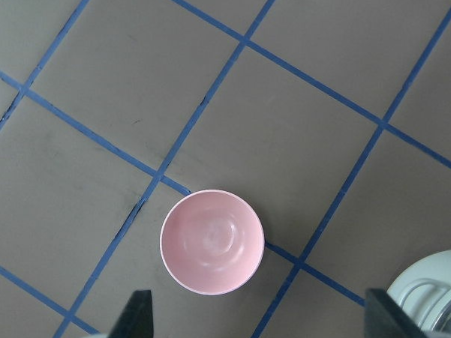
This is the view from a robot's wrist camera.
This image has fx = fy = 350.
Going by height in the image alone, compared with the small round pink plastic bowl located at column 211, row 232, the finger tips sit lower.
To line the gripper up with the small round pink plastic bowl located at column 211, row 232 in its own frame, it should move 0.039 m left and 0.063 m down.
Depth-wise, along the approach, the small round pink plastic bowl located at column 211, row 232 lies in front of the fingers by 0.333 m.
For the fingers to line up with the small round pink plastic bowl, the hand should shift 0.039 m left.
